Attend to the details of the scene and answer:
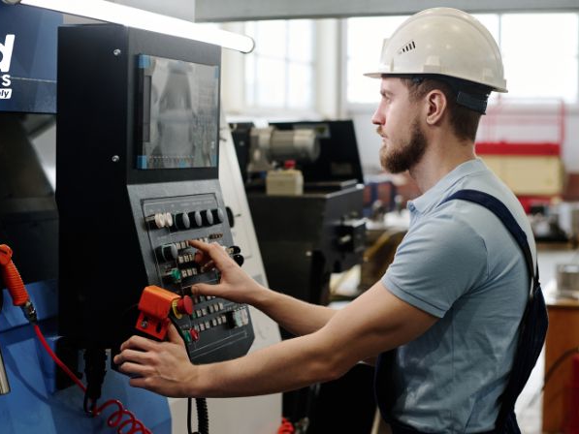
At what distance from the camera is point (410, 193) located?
14045mm

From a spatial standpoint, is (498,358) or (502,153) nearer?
(498,358)

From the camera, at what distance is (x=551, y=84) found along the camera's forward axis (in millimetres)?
15260

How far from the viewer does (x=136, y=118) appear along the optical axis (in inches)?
63.9

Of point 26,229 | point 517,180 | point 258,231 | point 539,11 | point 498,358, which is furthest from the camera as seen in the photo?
point 517,180

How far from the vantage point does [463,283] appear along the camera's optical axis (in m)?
1.55

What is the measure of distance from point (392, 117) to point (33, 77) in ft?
2.40

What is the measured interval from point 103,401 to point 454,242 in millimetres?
813

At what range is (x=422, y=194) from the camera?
177 cm

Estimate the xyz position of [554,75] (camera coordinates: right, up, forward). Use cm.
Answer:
(451, 242, 1523)

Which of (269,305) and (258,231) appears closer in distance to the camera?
(269,305)

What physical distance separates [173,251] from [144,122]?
25 cm

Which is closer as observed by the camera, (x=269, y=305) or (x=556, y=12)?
(x=269, y=305)

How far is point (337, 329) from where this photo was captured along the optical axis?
1556mm

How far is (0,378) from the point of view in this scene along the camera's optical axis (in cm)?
136

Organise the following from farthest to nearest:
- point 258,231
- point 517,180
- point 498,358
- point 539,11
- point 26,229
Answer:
point 517,180 > point 258,231 > point 539,11 > point 26,229 > point 498,358

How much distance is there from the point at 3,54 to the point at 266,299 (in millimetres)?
730

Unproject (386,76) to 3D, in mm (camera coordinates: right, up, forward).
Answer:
(191, 278, 1748)

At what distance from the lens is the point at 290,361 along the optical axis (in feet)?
5.15

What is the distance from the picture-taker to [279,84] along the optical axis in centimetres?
1311

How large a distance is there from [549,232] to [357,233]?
30.2 feet

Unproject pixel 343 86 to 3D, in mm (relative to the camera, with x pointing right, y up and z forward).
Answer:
(937, 2253, 15303)

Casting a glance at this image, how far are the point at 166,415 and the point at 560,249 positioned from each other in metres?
10.9
